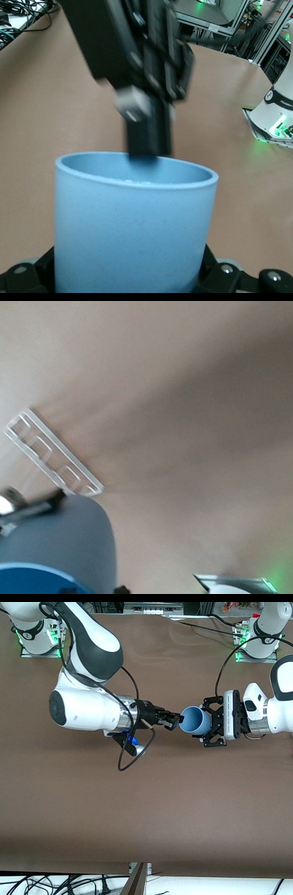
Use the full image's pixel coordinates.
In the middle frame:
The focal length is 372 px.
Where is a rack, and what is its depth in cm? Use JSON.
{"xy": [51, 451], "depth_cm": 80.5}
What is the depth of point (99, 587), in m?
0.175
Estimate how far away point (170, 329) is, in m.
0.443
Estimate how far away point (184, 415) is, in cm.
53.1
